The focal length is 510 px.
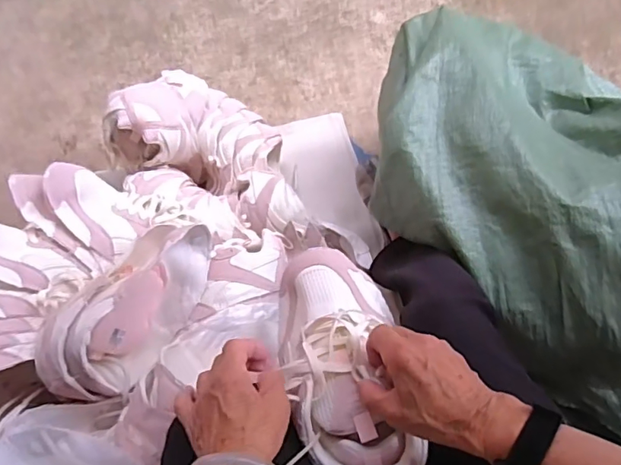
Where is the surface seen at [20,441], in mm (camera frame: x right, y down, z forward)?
(-252, 185, 464)

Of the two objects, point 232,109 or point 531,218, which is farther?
point 232,109

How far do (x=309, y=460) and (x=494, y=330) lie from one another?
0.226 meters

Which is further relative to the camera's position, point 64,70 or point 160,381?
point 64,70

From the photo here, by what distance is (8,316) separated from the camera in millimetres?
627

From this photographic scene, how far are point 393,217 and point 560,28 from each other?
954 millimetres

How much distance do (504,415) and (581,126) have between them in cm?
58.0

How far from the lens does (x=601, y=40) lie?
49.21 inches

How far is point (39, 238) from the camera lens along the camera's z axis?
0.683 m

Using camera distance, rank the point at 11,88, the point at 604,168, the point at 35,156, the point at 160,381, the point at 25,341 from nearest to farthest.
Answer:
the point at 160,381
the point at 25,341
the point at 604,168
the point at 35,156
the point at 11,88

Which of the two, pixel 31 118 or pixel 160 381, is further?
pixel 31 118

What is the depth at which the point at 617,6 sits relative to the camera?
1339 mm

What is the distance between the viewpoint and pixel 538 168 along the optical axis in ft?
2.128

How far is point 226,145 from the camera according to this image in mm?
977

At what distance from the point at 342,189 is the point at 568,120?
447 mm

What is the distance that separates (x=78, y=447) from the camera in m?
0.456

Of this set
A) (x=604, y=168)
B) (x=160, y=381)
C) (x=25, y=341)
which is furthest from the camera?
(x=604, y=168)

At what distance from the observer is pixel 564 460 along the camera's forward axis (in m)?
0.309

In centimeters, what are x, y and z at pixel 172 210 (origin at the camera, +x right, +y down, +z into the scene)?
(-20.0, -3.2, 77.3)

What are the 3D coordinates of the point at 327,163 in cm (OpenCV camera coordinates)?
(4.1, -14.6, 109.2)

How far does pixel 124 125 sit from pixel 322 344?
58.6cm

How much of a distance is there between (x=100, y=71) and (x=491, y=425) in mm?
1307

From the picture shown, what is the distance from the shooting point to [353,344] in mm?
454
